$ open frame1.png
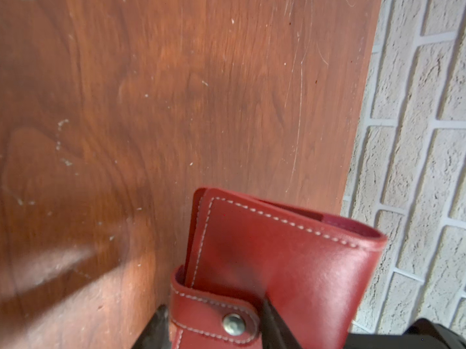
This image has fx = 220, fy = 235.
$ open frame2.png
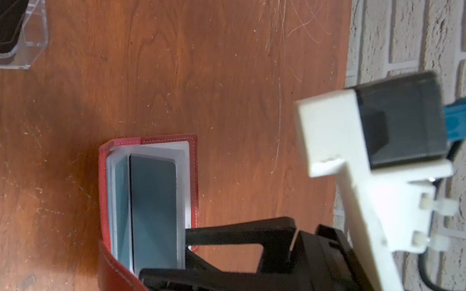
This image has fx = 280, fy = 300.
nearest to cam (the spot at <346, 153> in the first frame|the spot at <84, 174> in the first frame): the spot at <84, 174> in the first frame
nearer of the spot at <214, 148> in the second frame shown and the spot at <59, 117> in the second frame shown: the spot at <59, 117> in the second frame shown
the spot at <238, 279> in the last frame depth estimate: 130 millimeters
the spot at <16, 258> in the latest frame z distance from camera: 141 millimeters
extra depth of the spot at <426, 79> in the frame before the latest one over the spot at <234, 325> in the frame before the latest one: 315 millimeters
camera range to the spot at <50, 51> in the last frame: 157 millimeters
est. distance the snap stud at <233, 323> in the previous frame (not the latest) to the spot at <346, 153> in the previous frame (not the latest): 375 millimeters
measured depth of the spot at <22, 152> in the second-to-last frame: 68 millimeters
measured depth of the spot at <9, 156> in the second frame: 138 millimeters
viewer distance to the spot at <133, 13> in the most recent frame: 209 millimeters
